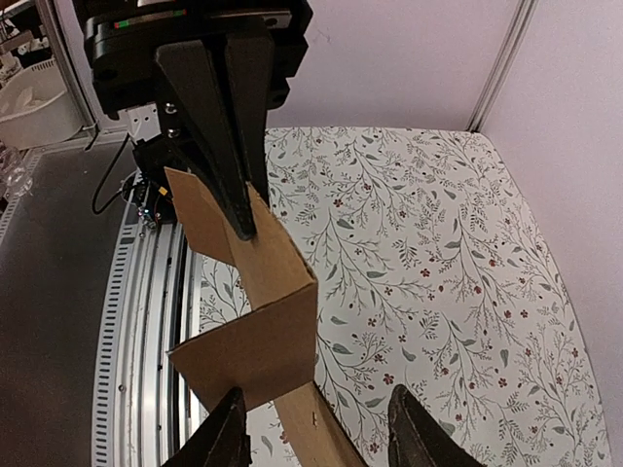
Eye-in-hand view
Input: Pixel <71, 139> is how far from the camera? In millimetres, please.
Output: around 701 millimetres
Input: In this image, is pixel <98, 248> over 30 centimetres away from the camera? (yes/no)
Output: yes
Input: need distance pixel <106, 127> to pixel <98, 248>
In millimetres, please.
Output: around 370 millimetres
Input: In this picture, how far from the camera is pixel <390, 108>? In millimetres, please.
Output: around 789 millimetres
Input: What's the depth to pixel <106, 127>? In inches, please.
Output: around 28.0 inches
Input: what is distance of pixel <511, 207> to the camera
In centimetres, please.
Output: around 66.0 centimetres
